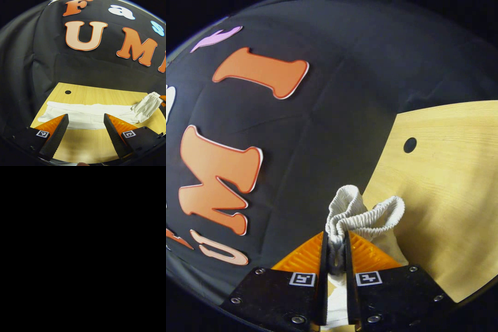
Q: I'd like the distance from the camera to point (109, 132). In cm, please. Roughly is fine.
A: 9 cm
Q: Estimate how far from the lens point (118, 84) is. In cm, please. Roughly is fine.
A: 69 cm
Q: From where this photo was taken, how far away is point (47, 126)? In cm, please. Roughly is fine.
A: 8 cm
